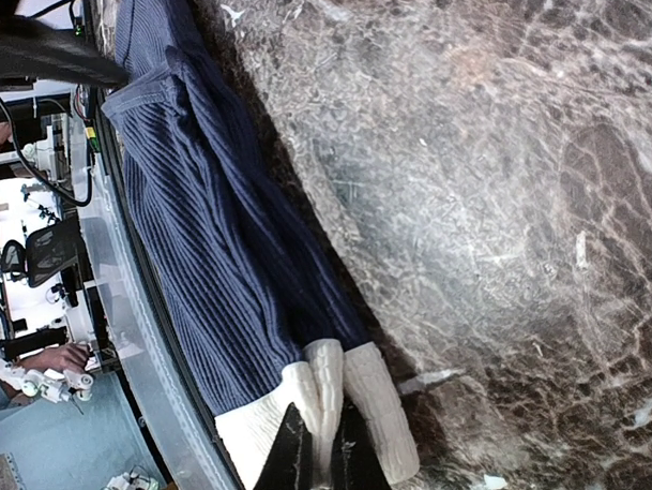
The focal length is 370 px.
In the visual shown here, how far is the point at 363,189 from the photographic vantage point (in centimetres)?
8.0

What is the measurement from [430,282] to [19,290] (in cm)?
391.2

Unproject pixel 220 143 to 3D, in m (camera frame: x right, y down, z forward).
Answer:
(-0.030, -0.029, 0.098)

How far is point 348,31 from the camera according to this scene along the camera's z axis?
73 millimetres

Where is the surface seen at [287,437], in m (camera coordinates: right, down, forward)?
(-0.009, 0.043, 0.075)

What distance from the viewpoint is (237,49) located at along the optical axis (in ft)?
0.347

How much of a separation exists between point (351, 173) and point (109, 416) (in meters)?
0.964

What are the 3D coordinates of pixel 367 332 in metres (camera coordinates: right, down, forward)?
(0.010, 0.022, 0.089)

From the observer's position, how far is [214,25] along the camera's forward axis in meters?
0.114

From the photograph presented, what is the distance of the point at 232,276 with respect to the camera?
9.5cm

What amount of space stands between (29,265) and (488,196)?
2.443 m

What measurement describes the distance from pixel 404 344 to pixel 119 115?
0.474 feet

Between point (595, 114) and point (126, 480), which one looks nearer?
point (595, 114)

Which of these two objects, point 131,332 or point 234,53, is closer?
point 234,53

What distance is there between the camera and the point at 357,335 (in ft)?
0.280

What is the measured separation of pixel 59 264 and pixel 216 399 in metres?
2.325

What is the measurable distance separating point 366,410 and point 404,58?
0.076 meters

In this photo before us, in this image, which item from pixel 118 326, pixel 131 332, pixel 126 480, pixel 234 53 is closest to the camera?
pixel 234 53

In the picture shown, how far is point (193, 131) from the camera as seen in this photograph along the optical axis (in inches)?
4.08

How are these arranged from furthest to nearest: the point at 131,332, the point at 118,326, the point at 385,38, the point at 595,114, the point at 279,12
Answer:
the point at 118,326
the point at 131,332
the point at 279,12
the point at 385,38
the point at 595,114

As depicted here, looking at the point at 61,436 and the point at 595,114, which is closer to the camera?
the point at 595,114

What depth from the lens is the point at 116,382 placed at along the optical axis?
80.0 centimetres

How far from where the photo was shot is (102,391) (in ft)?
2.507
